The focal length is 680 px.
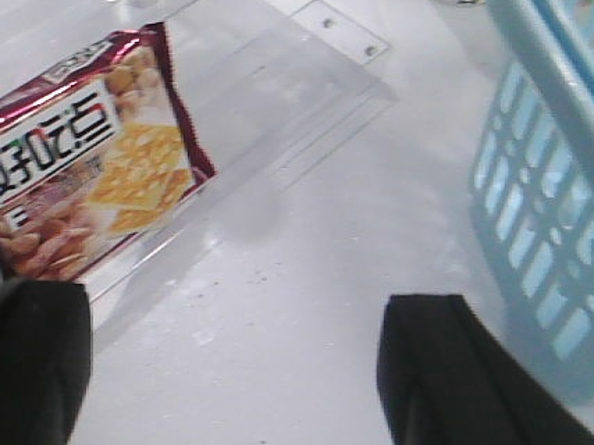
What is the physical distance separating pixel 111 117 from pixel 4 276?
0.349ft

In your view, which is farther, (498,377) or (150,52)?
(150,52)

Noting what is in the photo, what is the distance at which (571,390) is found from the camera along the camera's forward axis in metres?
0.394

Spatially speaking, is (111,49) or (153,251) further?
(153,251)

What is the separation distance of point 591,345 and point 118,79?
0.275 m

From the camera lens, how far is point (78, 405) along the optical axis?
0.111m

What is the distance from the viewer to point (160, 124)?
0.393 meters

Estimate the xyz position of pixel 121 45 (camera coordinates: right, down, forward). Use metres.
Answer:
(-0.096, -0.097, 0.363)

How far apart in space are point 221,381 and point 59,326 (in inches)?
12.07

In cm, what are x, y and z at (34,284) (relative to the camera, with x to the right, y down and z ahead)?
(-4.3, 1.0, 10.9)

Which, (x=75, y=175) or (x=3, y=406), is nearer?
(x=3, y=406)

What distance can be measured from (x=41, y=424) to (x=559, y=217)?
306mm

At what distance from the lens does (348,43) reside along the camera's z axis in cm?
55.3

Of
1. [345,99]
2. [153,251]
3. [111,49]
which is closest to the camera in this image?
[111,49]

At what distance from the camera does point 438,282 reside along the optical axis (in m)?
0.440

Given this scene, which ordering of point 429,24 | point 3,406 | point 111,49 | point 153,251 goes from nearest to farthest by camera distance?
1. point 3,406
2. point 111,49
3. point 153,251
4. point 429,24

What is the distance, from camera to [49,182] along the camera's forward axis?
0.354 metres

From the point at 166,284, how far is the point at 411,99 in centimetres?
23.6

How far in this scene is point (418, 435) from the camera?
3.73 inches

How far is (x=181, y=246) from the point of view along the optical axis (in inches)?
17.46

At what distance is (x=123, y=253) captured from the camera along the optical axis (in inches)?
17.11

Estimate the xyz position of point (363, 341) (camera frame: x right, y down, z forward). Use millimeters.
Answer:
(39, 70, 415)

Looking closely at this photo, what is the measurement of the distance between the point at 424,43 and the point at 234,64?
157mm
